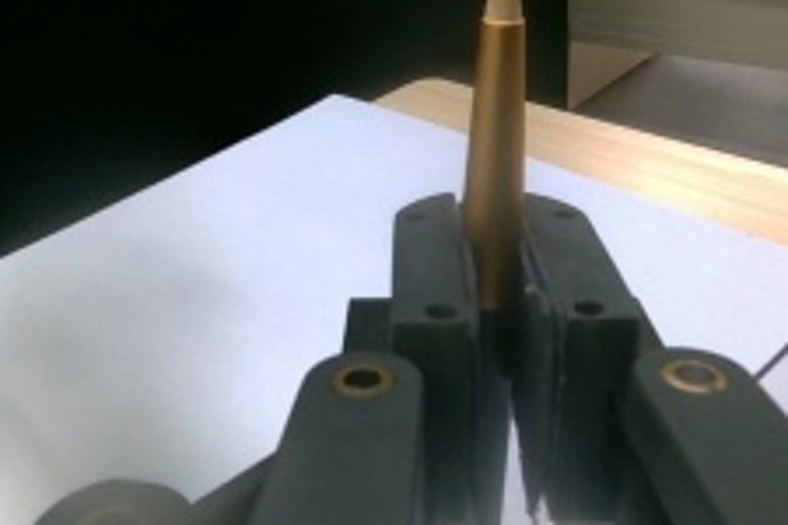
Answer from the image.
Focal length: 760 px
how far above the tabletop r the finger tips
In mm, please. approximately 184 millimetres
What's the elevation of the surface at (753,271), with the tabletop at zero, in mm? approximately 0 millimetres
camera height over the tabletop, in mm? approximately 249 millimetres
